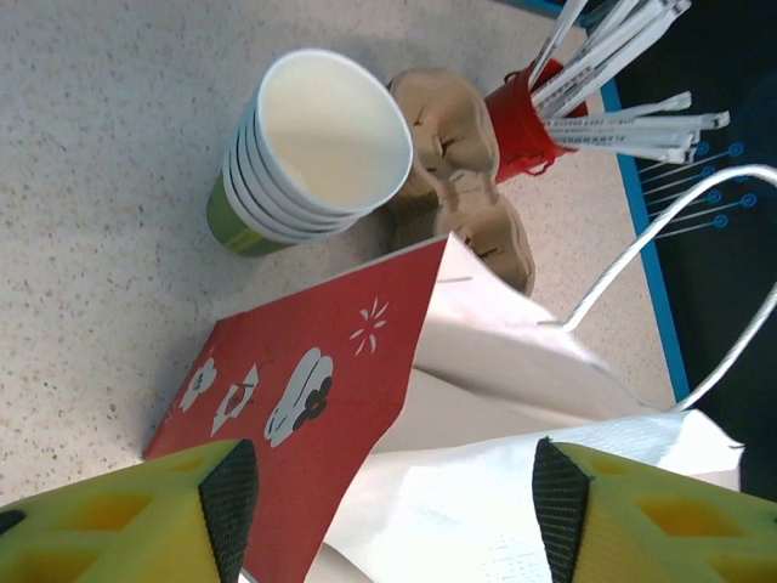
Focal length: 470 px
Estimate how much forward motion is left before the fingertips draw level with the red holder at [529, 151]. 0.411 meters
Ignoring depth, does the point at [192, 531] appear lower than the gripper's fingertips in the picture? yes
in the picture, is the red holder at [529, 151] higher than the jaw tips yes
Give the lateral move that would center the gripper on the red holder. 0.131 meters right
